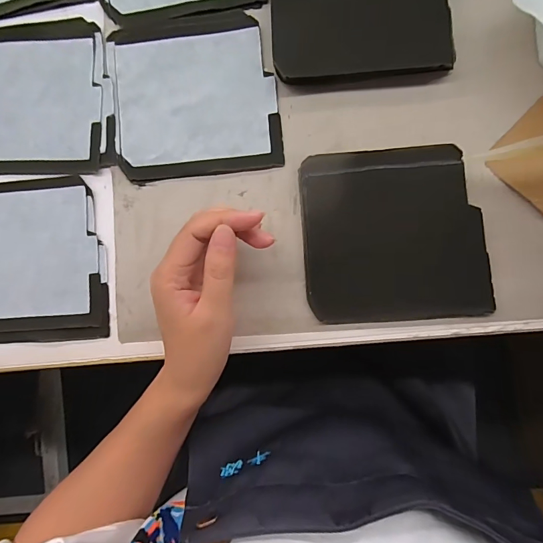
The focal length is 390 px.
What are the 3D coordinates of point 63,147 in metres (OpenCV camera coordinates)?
(-0.180, -0.108, 0.322)

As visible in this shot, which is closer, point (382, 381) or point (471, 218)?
point (471, 218)

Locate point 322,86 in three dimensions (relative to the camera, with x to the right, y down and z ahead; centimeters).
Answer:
(4.2, -15.6, 31.1)

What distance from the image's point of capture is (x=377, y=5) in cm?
29.3

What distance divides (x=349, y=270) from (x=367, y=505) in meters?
0.153

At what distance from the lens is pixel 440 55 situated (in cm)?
28.8

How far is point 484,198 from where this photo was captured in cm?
29.7

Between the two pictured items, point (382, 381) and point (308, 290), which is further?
point (382, 381)

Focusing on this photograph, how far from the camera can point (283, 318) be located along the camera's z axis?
1.046 ft

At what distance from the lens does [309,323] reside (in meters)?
0.317

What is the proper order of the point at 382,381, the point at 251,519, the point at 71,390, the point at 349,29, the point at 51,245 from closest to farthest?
the point at 251,519 → the point at 349,29 → the point at 51,245 → the point at 382,381 → the point at 71,390

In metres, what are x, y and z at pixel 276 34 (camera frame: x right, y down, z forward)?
(0.004, -0.190, 0.292)

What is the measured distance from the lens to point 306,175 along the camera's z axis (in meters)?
0.308

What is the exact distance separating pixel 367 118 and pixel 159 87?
177 mm

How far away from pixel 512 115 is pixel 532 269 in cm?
12.1

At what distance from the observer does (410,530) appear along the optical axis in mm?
255

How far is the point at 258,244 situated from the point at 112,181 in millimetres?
156

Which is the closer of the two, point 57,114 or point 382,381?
point 57,114

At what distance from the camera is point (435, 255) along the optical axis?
304 mm

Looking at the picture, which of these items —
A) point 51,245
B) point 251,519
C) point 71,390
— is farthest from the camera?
point 71,390

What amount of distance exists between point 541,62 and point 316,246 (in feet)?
0.751

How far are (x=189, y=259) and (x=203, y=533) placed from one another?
16.2 centimetres

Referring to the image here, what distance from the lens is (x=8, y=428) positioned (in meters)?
0.969
